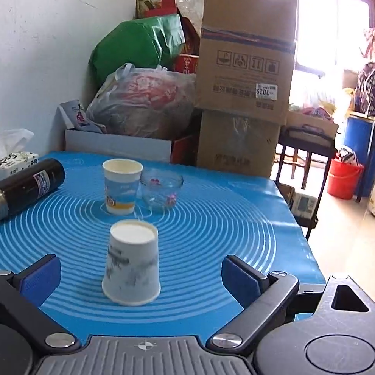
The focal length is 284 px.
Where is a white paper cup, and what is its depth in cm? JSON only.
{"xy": [132, 264], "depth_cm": 28.4}
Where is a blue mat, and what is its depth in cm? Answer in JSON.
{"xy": [241, 230], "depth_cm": 47.9}
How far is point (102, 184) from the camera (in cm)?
63.2
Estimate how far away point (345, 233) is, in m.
1.459
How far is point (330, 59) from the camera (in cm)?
248.5
